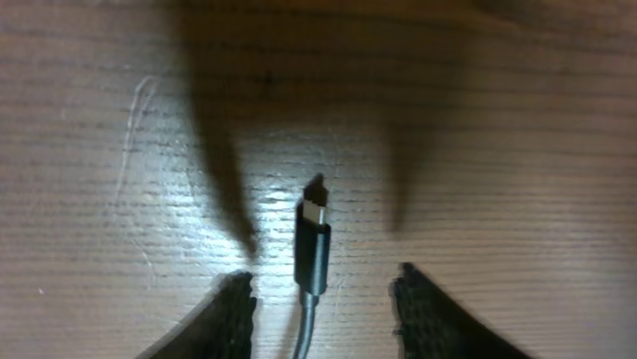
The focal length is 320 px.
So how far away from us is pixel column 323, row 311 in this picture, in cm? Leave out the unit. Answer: 12.2
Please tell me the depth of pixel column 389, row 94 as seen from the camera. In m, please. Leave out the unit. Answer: 0.084
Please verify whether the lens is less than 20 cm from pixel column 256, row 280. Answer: yes
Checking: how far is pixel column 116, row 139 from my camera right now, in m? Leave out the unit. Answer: 0.082
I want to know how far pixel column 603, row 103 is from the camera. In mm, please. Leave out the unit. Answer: 92
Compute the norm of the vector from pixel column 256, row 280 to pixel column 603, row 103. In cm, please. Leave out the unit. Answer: 11.9
